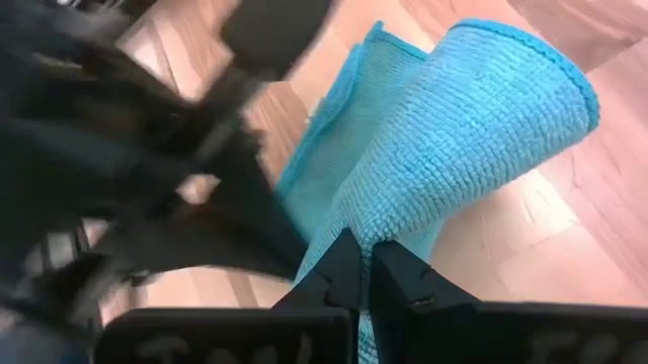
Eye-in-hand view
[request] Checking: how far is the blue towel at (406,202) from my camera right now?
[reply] 9.5 cm
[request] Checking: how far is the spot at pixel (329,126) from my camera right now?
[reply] 20.4 cm
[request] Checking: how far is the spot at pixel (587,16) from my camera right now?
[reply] 16.6 cm
